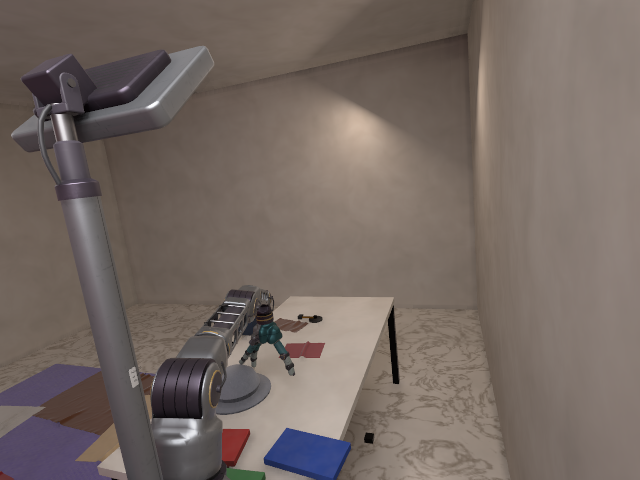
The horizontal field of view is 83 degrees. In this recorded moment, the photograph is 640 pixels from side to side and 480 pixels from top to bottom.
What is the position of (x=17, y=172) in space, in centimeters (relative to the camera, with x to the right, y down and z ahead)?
(-361.5, -80.7, 434.7)

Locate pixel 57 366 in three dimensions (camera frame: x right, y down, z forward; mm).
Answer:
(-2443, 1177, 3385)

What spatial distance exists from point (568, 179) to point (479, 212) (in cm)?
260.7

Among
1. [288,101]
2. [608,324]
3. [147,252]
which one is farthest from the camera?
[147,252]

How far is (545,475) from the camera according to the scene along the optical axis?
1135 millimetres

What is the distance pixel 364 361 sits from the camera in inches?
77.68

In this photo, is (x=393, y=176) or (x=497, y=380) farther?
(x=393, y=176)

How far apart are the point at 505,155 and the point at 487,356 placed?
83.37 inches

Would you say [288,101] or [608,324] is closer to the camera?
[608,324]

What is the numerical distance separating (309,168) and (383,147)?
0.936 m

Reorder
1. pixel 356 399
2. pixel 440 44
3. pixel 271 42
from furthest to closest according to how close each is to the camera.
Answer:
pixel 440 44 → pixel 271 42 → pixel 356 399

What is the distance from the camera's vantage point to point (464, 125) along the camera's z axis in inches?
151.11

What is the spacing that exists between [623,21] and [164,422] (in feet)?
3.473

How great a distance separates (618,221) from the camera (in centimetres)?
55.8

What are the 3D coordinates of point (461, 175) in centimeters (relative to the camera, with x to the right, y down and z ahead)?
(153.6, -70.0, 394.9)

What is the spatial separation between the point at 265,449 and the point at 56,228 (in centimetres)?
473.7

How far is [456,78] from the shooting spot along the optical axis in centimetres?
377.1

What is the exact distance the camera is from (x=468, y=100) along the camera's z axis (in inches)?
148.73

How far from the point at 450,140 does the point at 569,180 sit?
11.120 ft

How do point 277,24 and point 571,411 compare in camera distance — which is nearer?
point 571,411

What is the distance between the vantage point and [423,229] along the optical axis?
4.200 m

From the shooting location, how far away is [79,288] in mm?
5002

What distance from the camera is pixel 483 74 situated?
7.755 feet
